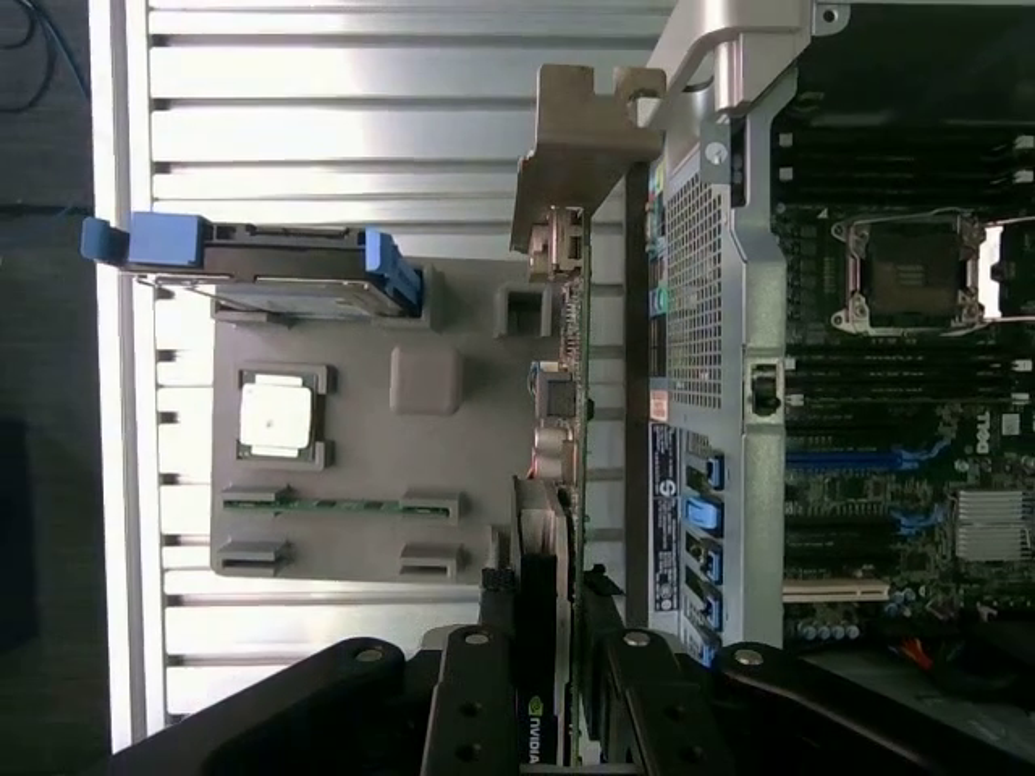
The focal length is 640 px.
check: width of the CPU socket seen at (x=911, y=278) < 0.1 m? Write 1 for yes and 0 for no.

1

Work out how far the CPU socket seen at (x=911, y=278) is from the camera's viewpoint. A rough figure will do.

Around 39 cm.

